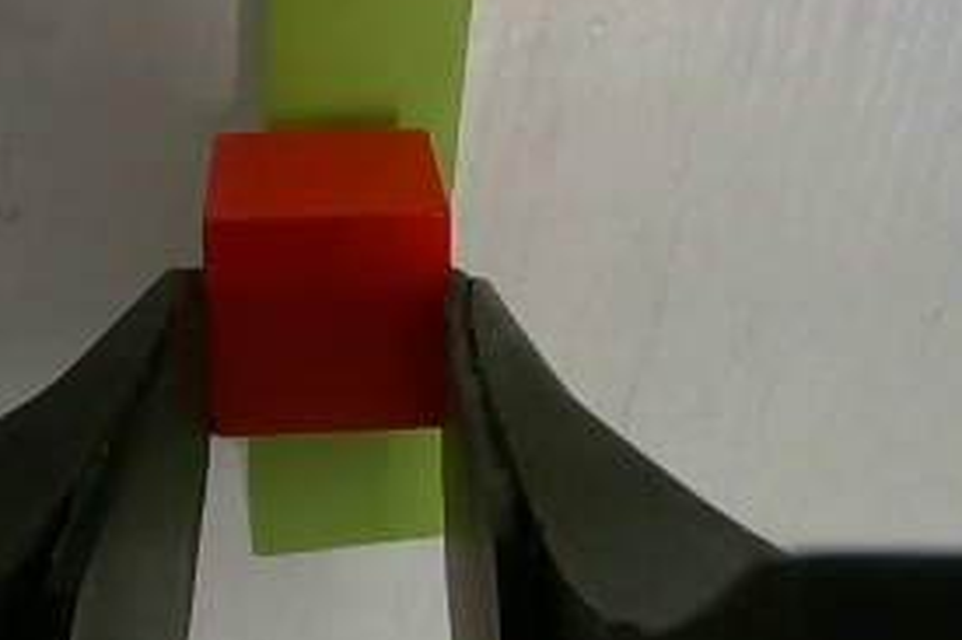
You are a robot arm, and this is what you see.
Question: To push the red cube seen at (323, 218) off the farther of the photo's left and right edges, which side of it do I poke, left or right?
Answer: left

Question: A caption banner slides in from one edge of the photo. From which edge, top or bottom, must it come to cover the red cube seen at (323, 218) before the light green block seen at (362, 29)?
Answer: bottom

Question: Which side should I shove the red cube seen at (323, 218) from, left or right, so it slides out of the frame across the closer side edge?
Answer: right

